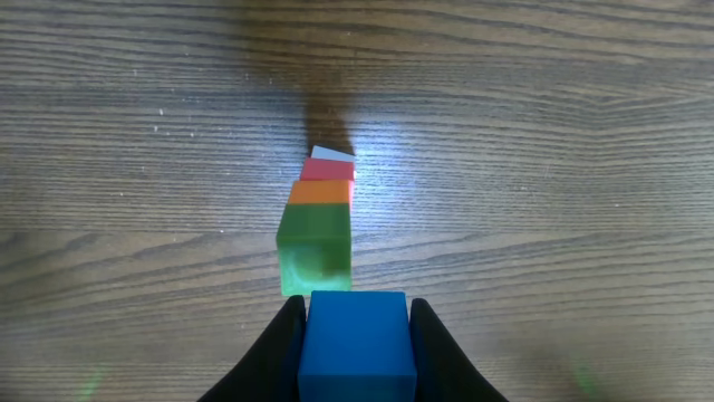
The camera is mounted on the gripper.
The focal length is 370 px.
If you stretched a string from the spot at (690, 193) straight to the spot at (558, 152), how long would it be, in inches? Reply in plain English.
It comes to 4.0 inches.
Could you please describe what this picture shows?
A dark gripper holds a blue block above a wood-grain surface, near a group of green, orange, red and pale blue blocks.
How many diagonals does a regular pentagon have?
A regular pentagon has five diagonals.
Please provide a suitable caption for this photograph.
A robotic gripper with colourful blocks on a wooden surface.
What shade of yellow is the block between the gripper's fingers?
It is blue, not yellow.
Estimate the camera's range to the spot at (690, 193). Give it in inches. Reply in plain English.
Depth: 9.4 inches.
